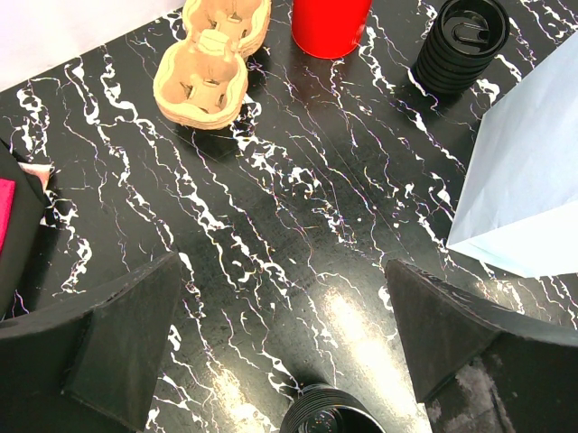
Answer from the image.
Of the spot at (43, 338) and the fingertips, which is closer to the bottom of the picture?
the spot at (43, 338)

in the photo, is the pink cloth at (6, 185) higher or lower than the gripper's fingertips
higher

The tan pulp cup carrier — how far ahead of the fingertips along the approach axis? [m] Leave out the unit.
0.361

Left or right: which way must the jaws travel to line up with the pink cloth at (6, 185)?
left

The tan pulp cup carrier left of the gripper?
yes

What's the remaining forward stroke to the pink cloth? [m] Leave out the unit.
0.202

